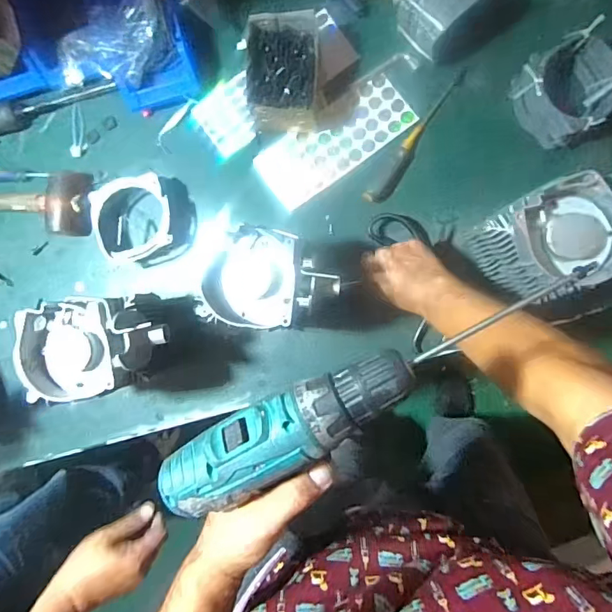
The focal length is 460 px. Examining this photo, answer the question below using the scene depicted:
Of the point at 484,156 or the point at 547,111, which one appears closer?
the point at 547,111

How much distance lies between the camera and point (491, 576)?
27.7 centimetres

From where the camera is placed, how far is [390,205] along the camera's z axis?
2.291ft

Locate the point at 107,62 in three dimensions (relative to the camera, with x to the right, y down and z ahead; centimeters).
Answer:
(-29.7, -36.6, 67.3)

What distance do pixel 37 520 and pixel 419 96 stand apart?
0.953 m

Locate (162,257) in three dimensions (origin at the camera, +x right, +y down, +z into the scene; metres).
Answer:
(-0.235, -0.082, 0.752)

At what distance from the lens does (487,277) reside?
66.8 centimetres

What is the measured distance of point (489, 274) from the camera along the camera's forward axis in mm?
664

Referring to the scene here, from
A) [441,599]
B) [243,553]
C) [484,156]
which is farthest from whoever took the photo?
[484,156]

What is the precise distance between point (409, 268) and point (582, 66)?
0.411m

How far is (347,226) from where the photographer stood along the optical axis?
2.329 feet

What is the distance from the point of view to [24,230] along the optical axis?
2.499ft

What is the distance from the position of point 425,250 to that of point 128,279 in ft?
1.501

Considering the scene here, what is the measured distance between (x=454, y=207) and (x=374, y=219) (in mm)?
126

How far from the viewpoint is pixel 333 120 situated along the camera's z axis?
0.714 m

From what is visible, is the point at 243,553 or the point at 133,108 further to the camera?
the point at 133,108

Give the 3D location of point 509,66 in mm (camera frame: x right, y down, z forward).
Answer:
(317, -375, 700)

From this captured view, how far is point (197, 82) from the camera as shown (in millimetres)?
704

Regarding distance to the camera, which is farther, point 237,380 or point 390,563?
point 237,380

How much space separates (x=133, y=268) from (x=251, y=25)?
0.400m

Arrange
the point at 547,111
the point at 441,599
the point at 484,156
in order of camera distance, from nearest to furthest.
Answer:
the point at 441,599 < the point at 547,111 < the point at 484,156

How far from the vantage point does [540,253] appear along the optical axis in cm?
53.1

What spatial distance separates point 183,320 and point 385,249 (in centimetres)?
32.3
